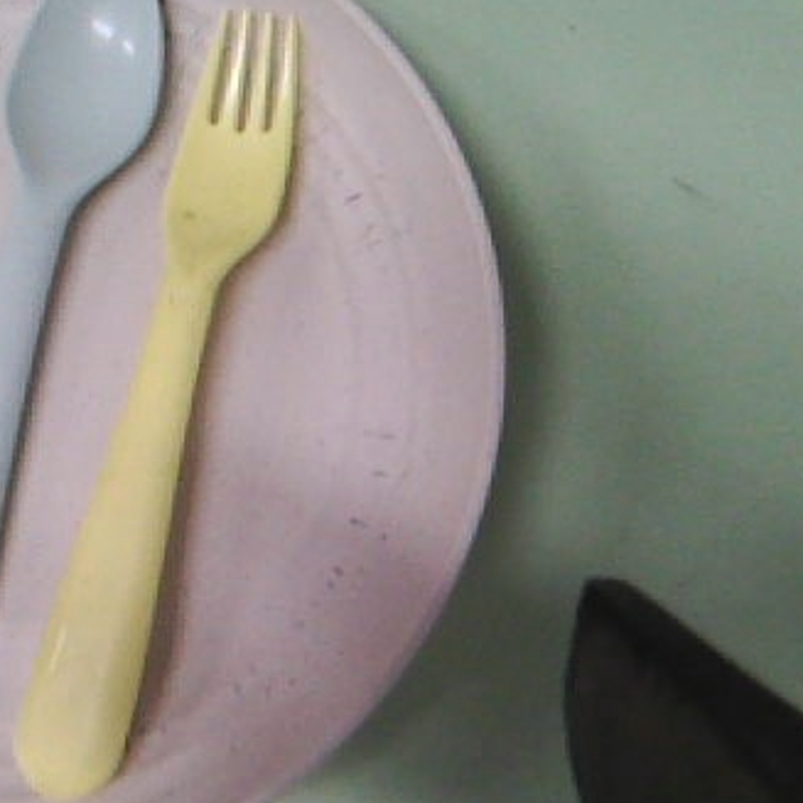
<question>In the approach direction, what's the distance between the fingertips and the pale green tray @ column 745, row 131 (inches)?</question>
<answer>~6.7 in</answer>
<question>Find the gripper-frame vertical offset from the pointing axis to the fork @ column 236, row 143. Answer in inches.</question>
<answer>0.9 in up</answer>
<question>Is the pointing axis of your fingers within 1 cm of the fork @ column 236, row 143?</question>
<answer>No</answer>
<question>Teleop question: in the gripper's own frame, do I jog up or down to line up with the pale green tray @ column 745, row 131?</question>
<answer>Up</answer>
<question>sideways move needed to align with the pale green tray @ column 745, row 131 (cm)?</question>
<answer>10.7 cm right</answer>
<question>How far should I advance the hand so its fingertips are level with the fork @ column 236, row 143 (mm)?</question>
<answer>~159 mm</answer>
